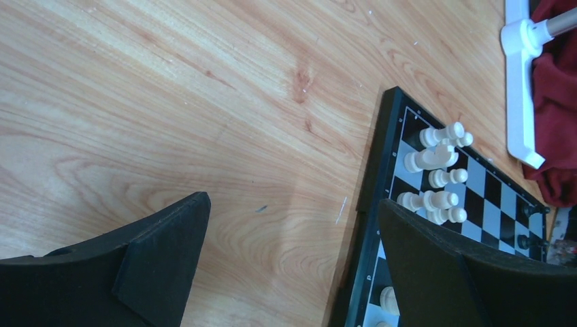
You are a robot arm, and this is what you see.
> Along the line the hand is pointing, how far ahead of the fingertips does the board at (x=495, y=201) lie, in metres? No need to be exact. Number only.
0.09
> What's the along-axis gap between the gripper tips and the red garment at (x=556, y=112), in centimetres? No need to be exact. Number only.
21
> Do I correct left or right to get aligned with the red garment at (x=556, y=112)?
right
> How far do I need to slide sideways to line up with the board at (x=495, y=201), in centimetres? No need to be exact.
right by 21
